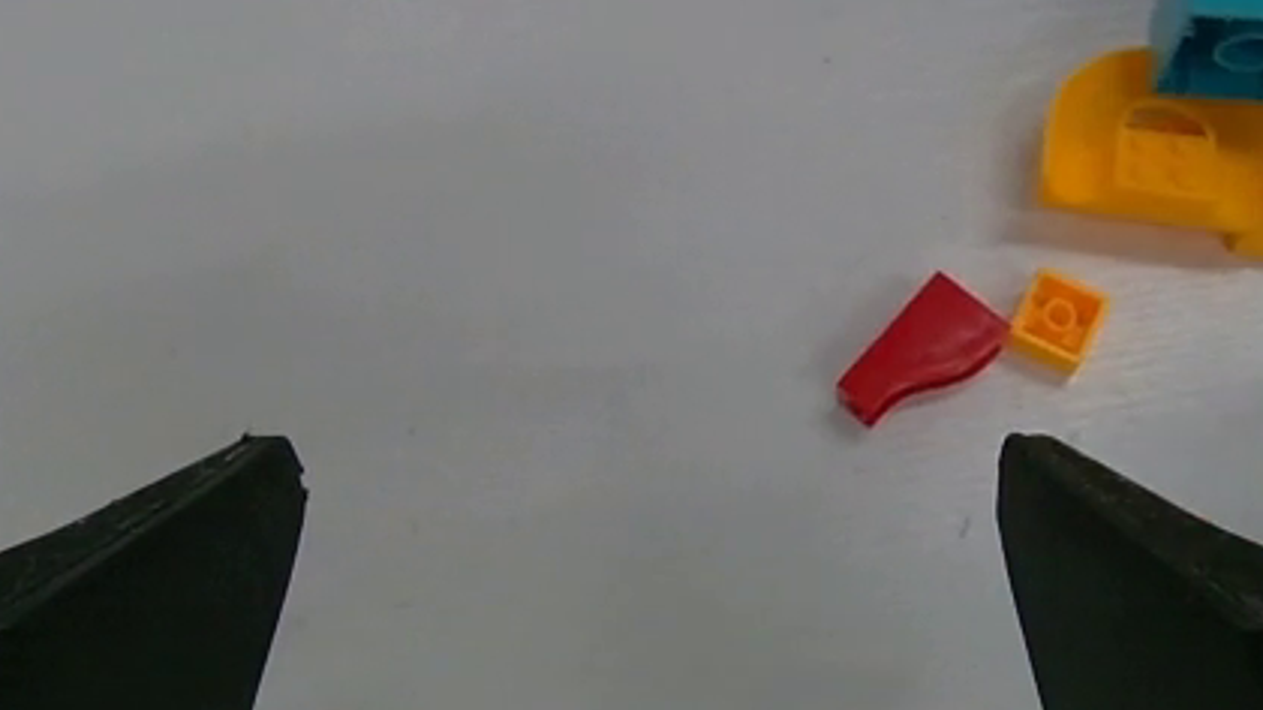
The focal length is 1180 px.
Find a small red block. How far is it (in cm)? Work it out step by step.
Location: (948, 332)
Edges: (867, 423), (976, 303)
Apparent size = √((976 − 867)² + (423 − 303)²) = 162 px
Physical size ≈ 3.3 cm
Depth = focal length × physical size ÷ apparent size = 1180 × 3.3 ÷ 162 = 24.0 cm
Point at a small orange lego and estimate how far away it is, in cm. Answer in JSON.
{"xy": [1060, 314], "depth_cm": 24.1}
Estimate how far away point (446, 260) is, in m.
0.27
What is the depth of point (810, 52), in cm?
27.4
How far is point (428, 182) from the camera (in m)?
0.28
